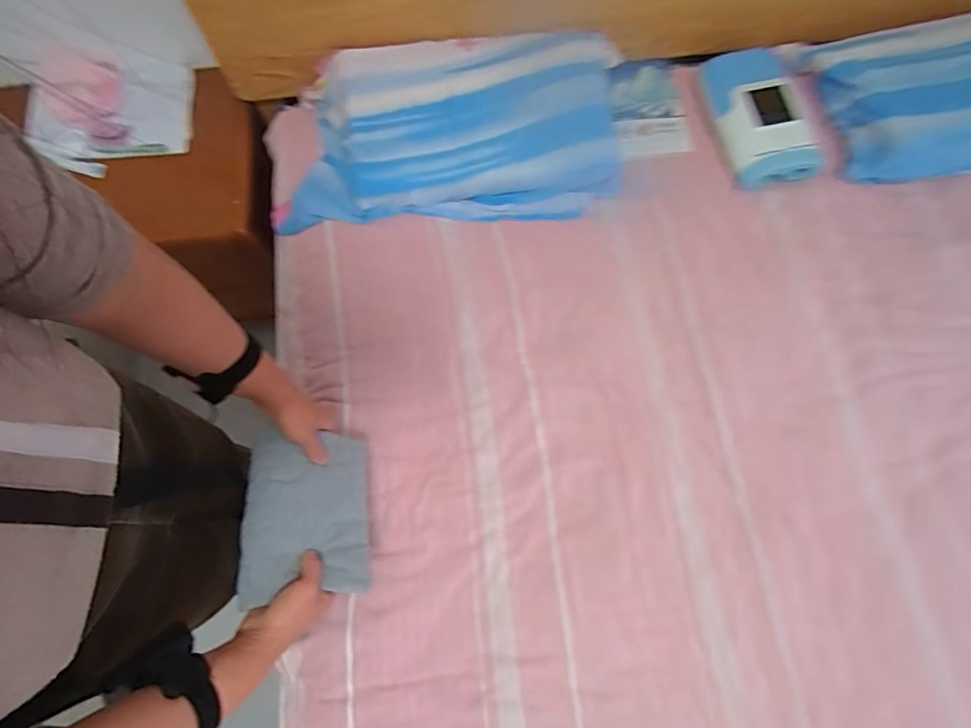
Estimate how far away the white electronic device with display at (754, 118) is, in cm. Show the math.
Opposite edges: (735, 52), (787, 182)
Physical size ≈ 28.0 cm
Apparent size = √((787 − 735)² + (182 − 52)²) = 140 px
Focal length ≈ 460 px
Depth = focal length × physical size ÷ apparent size = 460 × 28.0 ÷ 140 = 92.0 cm
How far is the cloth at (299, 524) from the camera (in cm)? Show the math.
Opposite edges: (269, 431), (268, 603)
Physical size ≈ 21.4 cm
Apparent size = √((269 − 268)² + (603 − 431)²) = 172 px
Depth = focal length × physical size ÷ apparent size = 460 × 21.4 ÷ 172 = 57.2 cm
